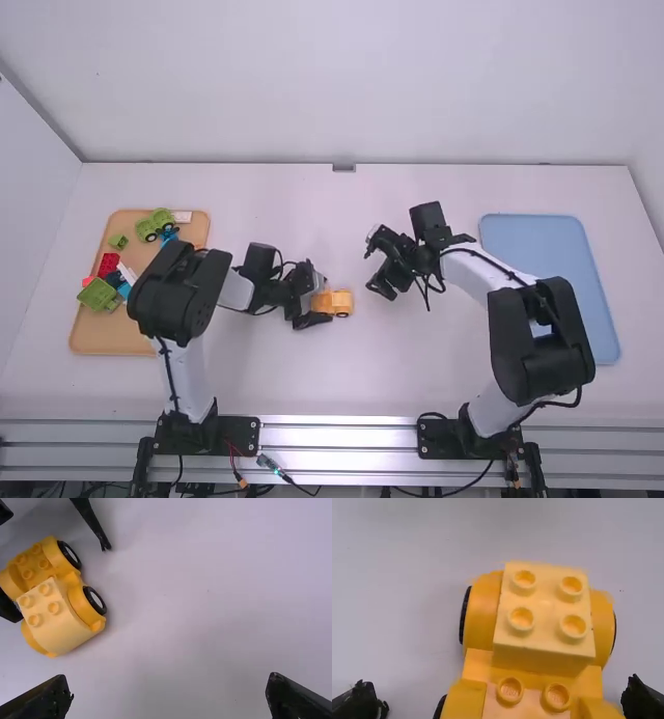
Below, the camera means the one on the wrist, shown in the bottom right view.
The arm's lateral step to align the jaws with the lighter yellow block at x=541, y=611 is 1.5 centimeters to the right.
